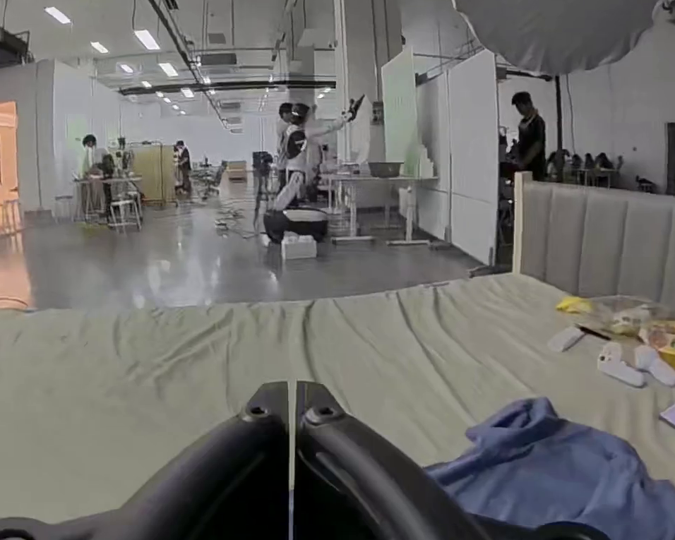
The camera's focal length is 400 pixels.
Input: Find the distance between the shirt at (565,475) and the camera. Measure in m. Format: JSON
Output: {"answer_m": 0.499}
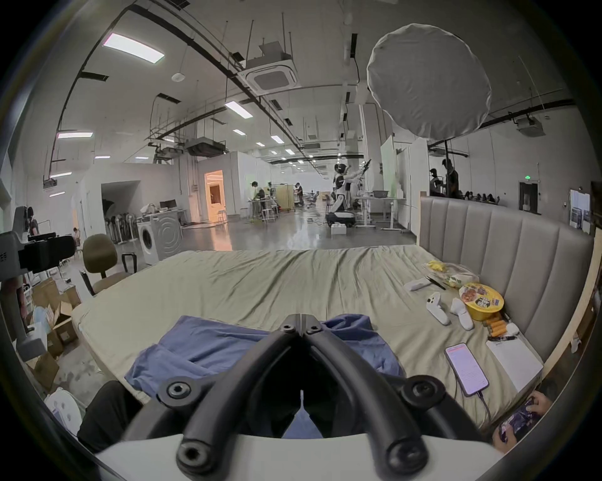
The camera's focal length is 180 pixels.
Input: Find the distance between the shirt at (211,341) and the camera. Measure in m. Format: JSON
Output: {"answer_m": 0.422}
